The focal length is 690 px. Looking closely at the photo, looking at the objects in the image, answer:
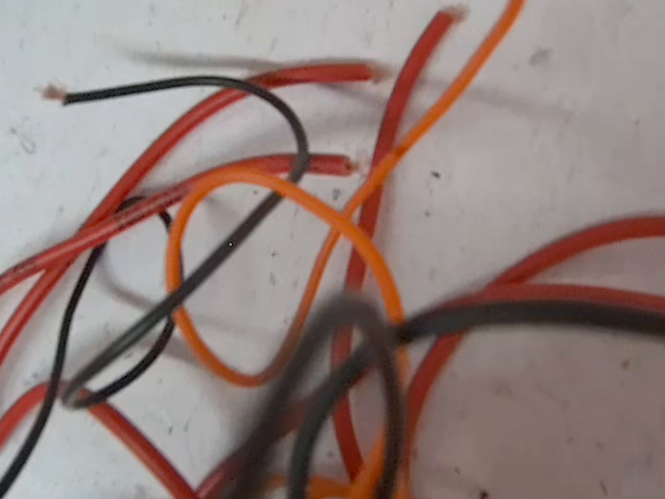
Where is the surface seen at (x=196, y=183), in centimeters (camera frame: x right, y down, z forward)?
(-2.6, -1.2, 13.0)

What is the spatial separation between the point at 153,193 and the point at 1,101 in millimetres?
41

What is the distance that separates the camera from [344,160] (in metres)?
0.13

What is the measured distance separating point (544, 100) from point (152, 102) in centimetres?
7.5

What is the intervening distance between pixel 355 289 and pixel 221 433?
3.4 centimetres

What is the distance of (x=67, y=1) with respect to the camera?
0.14 metres

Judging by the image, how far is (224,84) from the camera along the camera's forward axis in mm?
131

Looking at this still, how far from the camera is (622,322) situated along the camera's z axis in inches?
4.61

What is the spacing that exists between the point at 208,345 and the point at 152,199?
0.03 meters

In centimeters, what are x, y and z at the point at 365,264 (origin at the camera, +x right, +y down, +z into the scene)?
(0.5, 0.2, 12.5)

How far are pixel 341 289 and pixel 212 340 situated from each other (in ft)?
0.08

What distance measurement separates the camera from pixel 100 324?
134 millimetres

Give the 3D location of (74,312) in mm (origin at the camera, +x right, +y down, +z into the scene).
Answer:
(-51, 11, 135)

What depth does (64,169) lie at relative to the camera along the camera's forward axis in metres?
0.14

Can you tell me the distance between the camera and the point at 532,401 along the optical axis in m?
0.12

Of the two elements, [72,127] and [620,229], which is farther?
[72,127]

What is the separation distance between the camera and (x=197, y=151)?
0.435 ft

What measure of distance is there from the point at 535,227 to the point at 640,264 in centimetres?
1.7

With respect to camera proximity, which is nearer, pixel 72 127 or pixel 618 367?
pixel 618 367

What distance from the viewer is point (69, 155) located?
13.8cm
